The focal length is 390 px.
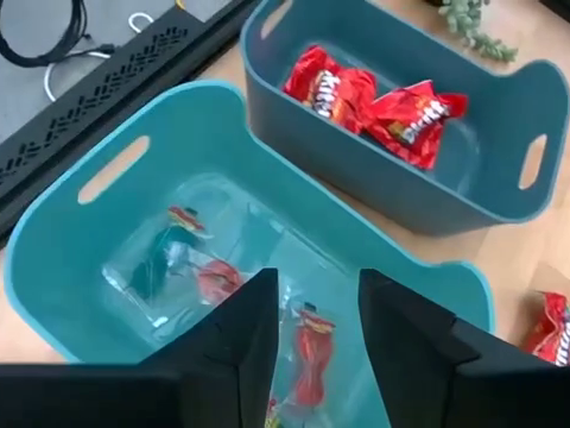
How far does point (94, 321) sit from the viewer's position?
7.55 inches

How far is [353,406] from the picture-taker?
0.752 feet

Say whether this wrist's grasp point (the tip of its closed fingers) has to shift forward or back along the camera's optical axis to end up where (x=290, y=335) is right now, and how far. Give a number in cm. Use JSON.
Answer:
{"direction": "forward", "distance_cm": 12.6}

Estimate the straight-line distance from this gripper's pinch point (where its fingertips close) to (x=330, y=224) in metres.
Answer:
0.129

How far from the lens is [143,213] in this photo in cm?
23.2

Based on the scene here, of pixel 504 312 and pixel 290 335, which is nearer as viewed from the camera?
pixel 290 335

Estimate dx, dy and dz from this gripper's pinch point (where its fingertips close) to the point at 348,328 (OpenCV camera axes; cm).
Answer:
(2.8, 5.3, 13.5)

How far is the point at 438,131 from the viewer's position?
11.44 inches

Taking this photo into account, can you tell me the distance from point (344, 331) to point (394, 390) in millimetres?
164

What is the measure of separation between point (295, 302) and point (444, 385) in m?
0.184

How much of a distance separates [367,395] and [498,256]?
14.8 centimetres

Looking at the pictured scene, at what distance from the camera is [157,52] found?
0.903 feet

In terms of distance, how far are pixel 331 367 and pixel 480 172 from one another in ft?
0.622

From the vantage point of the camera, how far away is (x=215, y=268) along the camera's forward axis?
228mm

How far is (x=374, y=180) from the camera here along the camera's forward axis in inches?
9.32

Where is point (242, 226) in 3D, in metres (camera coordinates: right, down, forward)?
(-0.028, 0.008, 0.253)

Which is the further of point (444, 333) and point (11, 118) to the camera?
point (11, 118)

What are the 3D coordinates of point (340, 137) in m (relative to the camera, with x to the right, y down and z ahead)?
(0.030, -0.042, 0.209)

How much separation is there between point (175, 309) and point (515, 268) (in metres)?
0.248

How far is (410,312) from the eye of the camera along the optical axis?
0.251ft

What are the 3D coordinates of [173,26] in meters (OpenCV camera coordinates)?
(-0.083, -0.139, 0.288)

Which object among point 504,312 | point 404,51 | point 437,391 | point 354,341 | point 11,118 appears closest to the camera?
point 437,391

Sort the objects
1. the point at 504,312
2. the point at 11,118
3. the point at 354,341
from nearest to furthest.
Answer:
the point at 354,341
the point at 504,312
the point at 11,118

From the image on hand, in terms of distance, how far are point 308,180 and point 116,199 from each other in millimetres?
104

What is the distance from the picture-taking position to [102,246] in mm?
212

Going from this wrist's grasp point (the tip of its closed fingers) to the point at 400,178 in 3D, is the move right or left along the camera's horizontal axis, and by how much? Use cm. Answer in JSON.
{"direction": "right", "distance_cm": 5.4}

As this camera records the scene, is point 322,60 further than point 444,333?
Yes
